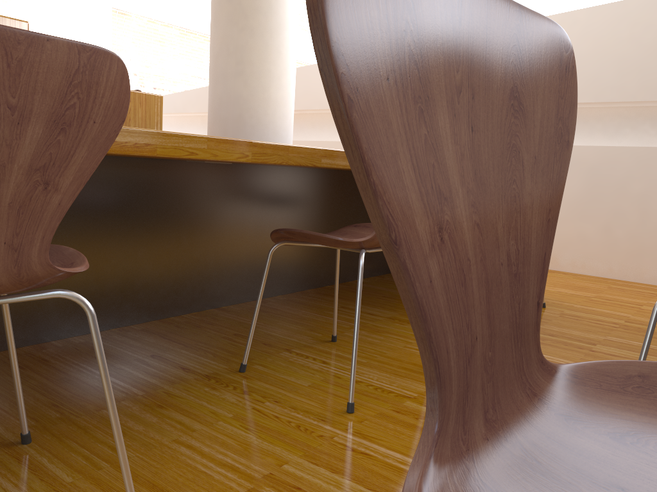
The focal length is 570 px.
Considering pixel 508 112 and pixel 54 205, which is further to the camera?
pixel 54 205

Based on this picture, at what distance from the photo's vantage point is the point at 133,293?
6.21 ft

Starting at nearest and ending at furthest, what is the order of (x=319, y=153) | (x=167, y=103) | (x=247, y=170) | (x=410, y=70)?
1. (x=410, y=70)
2. (x=319, y=153)
3. (x=247, y=170)
4. (x=167, y=103)

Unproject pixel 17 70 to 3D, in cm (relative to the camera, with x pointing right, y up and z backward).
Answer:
(-36, 20, -65)

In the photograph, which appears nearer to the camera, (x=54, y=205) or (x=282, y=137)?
(x=54, y=205)

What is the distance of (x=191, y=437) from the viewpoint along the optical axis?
115cm

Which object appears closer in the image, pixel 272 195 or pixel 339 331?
pixel 339 331

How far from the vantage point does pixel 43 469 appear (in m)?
1.00

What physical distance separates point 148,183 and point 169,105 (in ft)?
14.4

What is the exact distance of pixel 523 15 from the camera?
454mm

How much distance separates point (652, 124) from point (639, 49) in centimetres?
47

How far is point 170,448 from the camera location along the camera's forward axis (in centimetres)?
110

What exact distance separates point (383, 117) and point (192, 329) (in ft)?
5.64

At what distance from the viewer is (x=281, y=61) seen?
269 centimetres

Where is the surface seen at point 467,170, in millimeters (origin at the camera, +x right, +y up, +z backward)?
(92, 50, -377)

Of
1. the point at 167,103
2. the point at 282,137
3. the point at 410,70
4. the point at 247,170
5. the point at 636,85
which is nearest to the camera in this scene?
the point at 410,70

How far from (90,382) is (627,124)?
3.42 m

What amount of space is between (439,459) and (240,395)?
1.12m

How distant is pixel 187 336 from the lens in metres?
1.81

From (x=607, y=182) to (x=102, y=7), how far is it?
5.84 m

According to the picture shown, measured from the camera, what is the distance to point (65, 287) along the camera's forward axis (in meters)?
1.70

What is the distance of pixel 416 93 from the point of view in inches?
12.4

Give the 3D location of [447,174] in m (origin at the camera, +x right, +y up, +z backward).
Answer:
(0.07, 0.04, -0.35)
